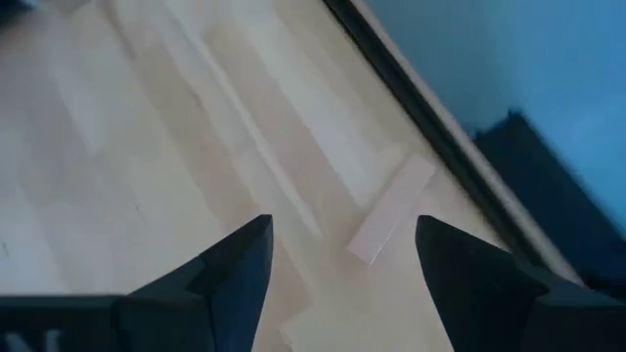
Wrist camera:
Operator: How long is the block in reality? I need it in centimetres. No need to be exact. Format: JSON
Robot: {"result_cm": 13}
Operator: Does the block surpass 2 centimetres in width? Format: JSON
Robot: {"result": true}
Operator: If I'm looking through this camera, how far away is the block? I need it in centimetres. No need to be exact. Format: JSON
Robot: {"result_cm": 34}
